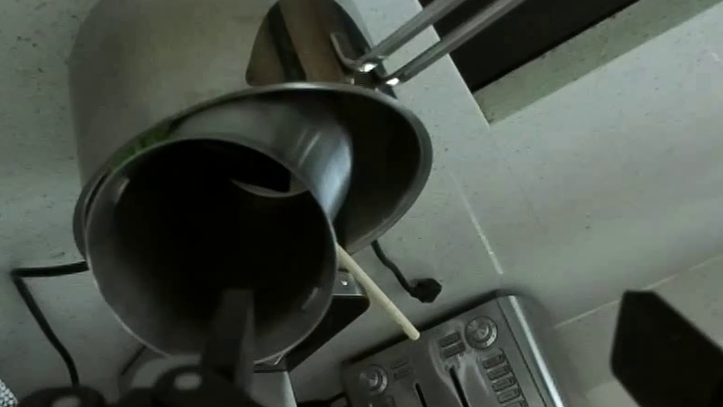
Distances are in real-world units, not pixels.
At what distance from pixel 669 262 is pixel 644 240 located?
13.2 cm

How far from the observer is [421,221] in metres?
0.617

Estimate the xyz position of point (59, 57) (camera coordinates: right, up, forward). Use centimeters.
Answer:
(-15.4, 7.4, 33.5)

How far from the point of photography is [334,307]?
24.77 inches

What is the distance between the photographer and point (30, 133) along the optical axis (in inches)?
14.58

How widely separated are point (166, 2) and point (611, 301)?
0.890m

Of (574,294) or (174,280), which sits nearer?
(174,280)

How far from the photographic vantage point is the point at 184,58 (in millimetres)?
276

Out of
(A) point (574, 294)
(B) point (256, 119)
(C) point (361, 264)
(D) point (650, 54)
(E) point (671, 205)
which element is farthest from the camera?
(A) point (574, 294)

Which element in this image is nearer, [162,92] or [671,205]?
[162,92]

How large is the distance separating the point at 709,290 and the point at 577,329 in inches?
7.08

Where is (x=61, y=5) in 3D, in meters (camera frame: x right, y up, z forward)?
(-0.141, 0.093, 0.311)

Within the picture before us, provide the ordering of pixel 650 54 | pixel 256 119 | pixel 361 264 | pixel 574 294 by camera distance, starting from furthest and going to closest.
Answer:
pixel 574 294 → pixel 361 264 → pixel 650 54 → pixel 256 119

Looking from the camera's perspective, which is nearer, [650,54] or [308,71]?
[308,71]

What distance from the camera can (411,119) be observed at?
11.73 inches

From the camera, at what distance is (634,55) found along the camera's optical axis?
0.505 meters

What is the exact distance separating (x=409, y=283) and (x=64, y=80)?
453 millimetres

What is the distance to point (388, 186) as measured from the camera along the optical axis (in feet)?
1.159

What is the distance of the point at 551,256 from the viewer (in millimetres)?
791

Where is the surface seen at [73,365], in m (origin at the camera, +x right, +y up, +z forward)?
(-0.275, -0.155, 0.618)

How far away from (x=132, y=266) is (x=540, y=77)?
34.2cm

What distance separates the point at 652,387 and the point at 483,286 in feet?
2.197

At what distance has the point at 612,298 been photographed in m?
1.013
